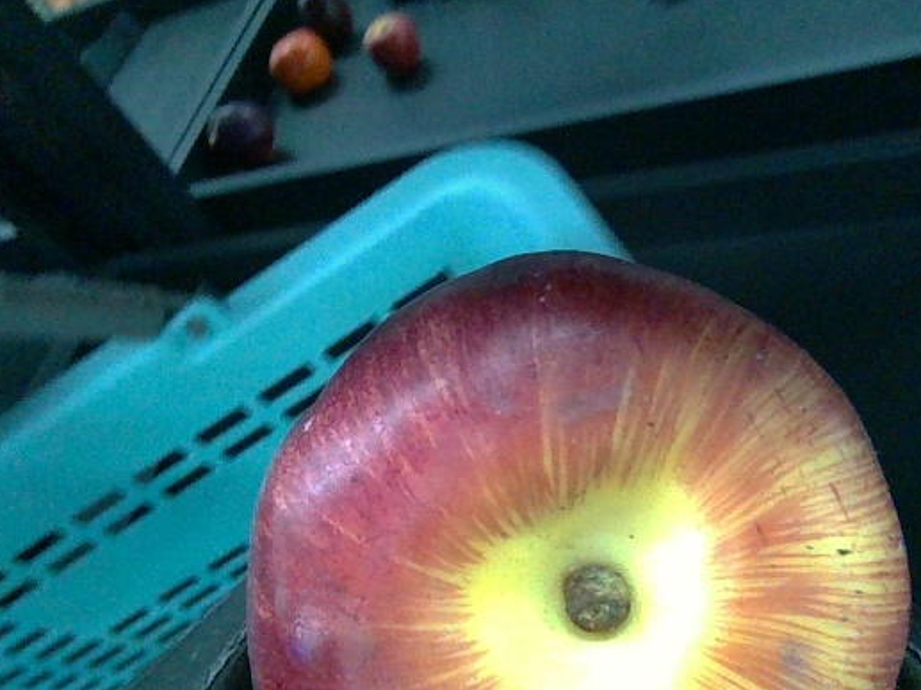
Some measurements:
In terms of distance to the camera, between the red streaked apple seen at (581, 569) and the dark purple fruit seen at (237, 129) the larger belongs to the dark purple fruit.
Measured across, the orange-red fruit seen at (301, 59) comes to 8.3cm.
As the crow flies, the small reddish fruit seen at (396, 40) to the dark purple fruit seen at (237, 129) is 23.1cm.
